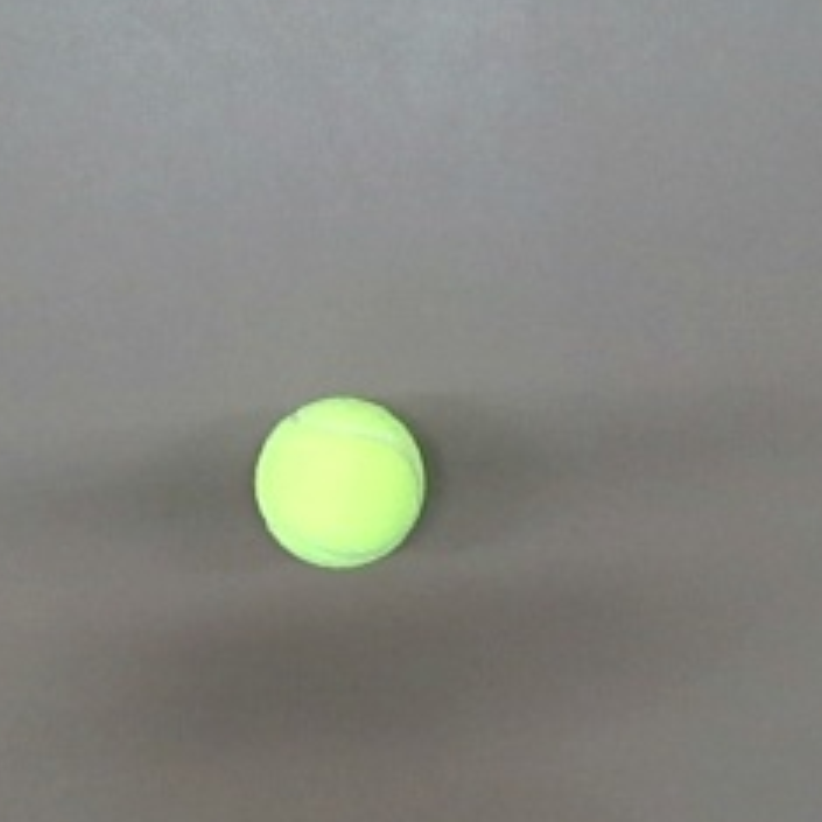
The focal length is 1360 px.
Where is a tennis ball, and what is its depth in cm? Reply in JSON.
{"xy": [344, 487], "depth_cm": 48.0}
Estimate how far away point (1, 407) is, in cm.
56.1
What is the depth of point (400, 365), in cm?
55.4
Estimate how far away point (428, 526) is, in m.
0.57
